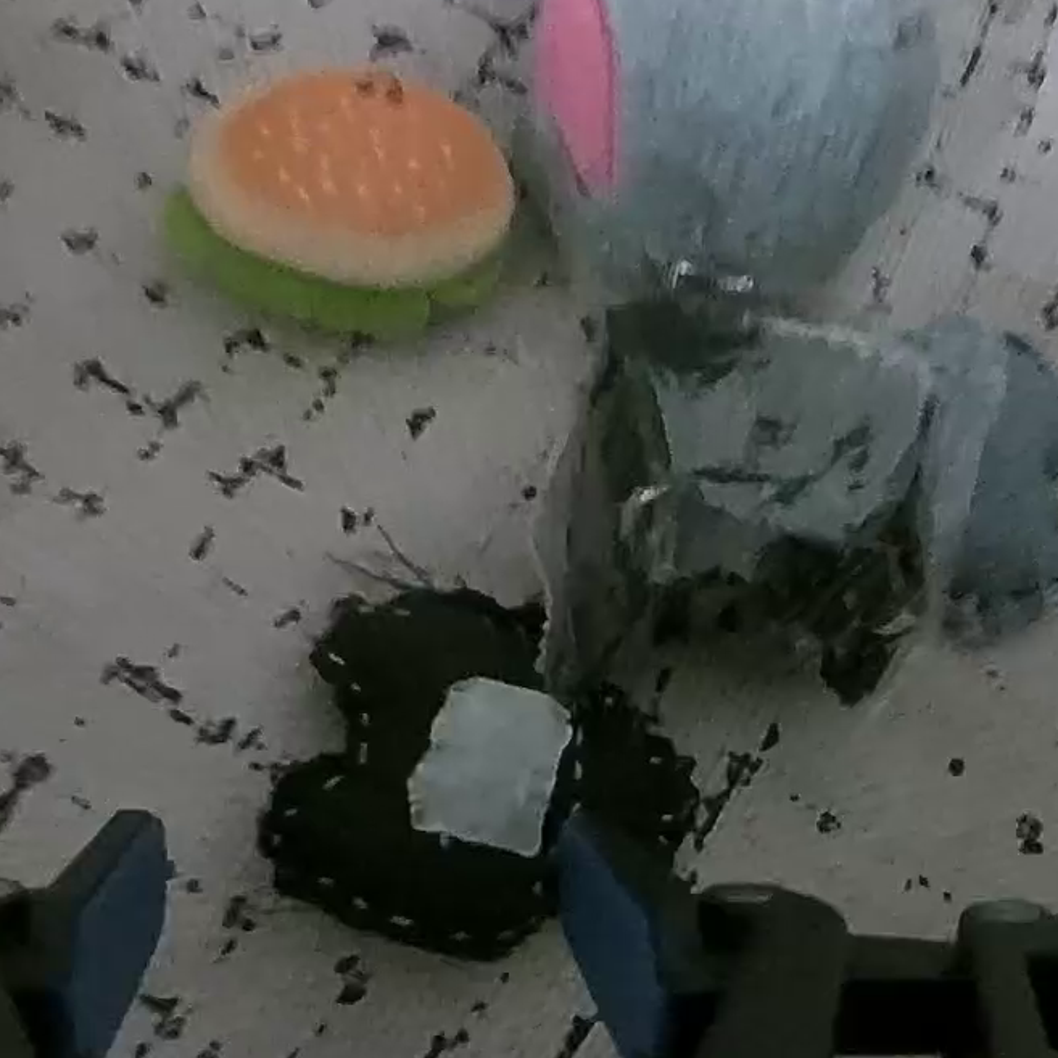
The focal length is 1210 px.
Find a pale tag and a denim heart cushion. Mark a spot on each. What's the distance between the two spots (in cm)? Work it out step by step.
Pale tag: pixel (462, 791), depth ≈ 16.8 cm
Denim heart cushion: pixel (1010, 477), depth ≈ 19.8 cm
Offset in the image plane ≈ 11.5 cm
Depth offset = 19.8 - 16.8 = 3.0 cm
Straight-line distance = √(offset in the image plane² + depth offset²) = √(11.5² + 3.0²) = 11.9 cm
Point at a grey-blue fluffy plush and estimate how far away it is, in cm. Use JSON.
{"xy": [720, 107], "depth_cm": 18.3}
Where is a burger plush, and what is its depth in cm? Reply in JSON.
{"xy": [342, 203], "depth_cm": 19.7}
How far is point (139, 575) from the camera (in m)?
0.194
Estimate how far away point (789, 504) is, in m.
0.180
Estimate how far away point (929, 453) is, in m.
0.197
